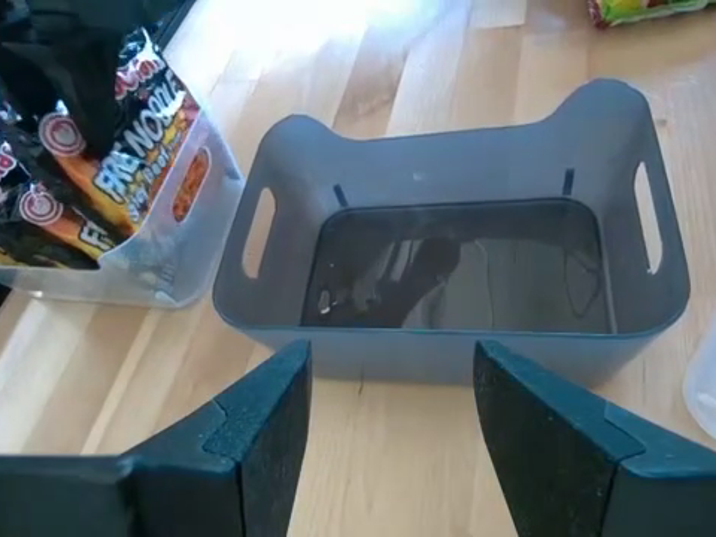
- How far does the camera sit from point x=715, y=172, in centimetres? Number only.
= 28.9
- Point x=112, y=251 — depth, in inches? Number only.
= 11.1
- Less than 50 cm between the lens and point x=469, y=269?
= Yes
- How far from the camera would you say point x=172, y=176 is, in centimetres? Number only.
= 29.8
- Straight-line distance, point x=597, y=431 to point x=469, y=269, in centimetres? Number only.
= 23.4
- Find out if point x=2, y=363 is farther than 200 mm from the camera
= Yes
